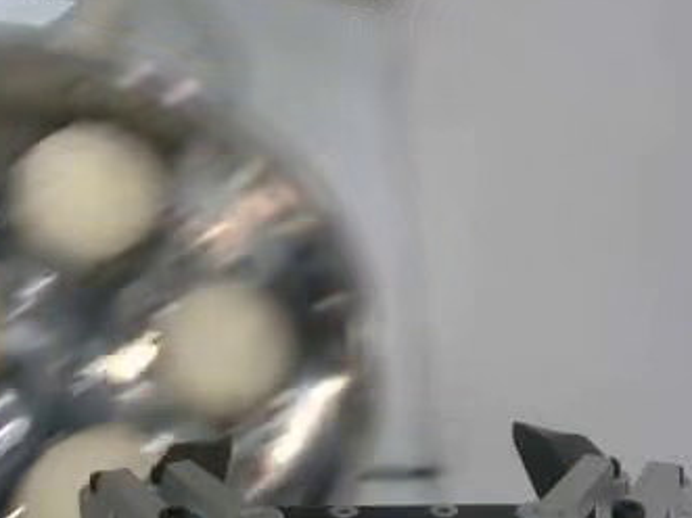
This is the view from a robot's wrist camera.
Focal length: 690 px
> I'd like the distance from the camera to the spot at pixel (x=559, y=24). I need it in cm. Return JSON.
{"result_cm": 56.8}
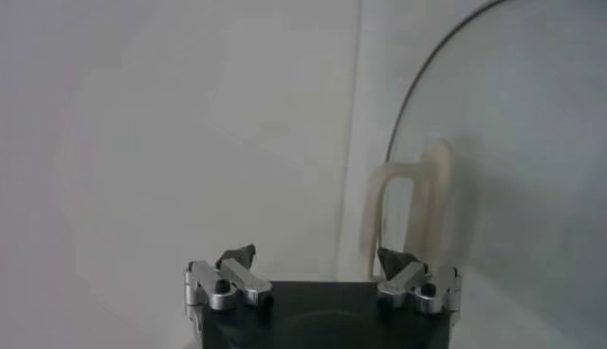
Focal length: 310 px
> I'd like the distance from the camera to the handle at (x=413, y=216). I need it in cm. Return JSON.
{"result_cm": 23.2}
